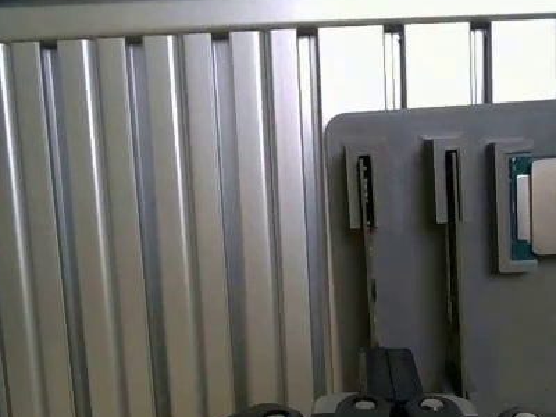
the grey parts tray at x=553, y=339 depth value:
10 in
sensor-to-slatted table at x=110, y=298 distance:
11 in
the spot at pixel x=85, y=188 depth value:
11 in
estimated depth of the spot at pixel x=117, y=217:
11 in
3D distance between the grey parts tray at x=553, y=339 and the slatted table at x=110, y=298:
8 in
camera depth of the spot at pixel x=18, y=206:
11 in
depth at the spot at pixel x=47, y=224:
11 in
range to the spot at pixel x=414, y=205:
10 in
